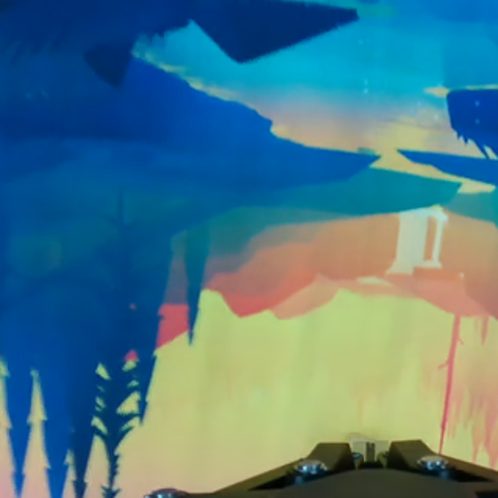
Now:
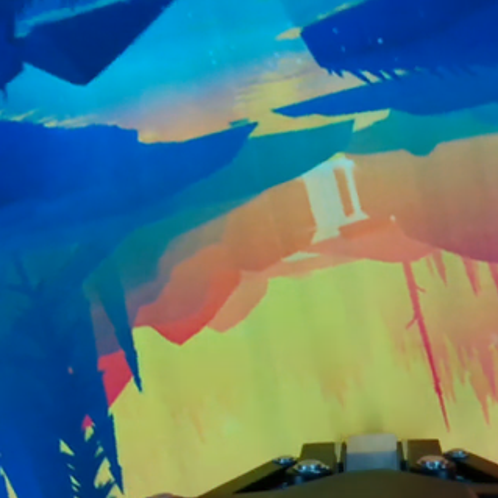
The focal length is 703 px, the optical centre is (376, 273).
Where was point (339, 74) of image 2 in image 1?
[465, 140]
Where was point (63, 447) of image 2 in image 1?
[100, 370]
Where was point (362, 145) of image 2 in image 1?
[460, 207]
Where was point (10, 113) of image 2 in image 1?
[160, 60]
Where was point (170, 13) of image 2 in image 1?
[342, 32]
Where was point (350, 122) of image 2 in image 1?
[458, 184]
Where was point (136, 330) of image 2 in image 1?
[206, 292]
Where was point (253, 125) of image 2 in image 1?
[377, 157]
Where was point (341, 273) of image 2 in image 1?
[401, 306]
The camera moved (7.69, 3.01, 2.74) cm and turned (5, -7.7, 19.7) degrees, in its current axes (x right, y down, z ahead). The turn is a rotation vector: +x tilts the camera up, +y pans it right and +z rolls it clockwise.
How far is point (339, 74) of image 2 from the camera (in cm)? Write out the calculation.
Same point in image 1: (465, 140)
Lens distortion: small
Corrected for the turn = (465, 140) rotated by (-5, 7.7, -19.7) degrees = (519, 161)
Disparity in x = 519 - 339 = 180 px
Pixels from centre = 519 - 376 = 143 px
Depth = (focal length * move right - pixels from centre * move ahead) / disparity = (703 * 7.69 - 143 * 2.74) / 180 = (5406.07 - 391.82) / 180 = 5014.25 / 180 = 27.9 cm
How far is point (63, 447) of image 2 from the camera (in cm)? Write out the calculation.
Same point in image 1: (100, 370)
Lens distortion: small
Corrected for the turn = (100, 370) rotated by (-5, 7.7, -19.7) degrees = (255, 498)
Disparity in x = 255 - 63 = 192 px
Pixels from centre = 255 - 376 = -121 px
Depth = (focal length * move right - pixels from centre * move ahead) / disparity = (703 * 7.69 - (-121) * 2.74) / 192 = (5406.07 - (-331.54)) / 192 = 5737.61 / 192 = 29.9 cm
